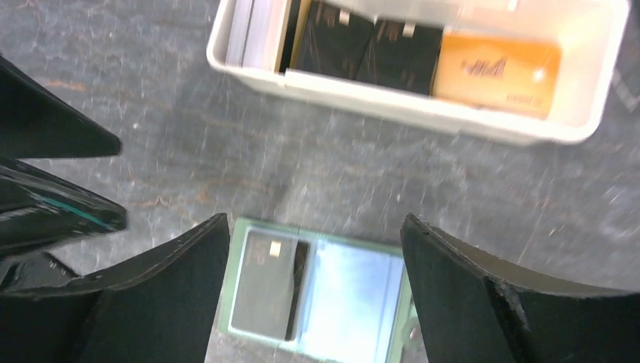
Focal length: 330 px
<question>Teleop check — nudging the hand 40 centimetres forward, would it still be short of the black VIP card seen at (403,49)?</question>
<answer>Nope.</answer>
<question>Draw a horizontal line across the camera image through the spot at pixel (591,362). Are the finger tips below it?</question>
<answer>Nope.</answer>
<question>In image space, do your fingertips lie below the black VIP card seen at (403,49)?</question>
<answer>Yep.</answer>
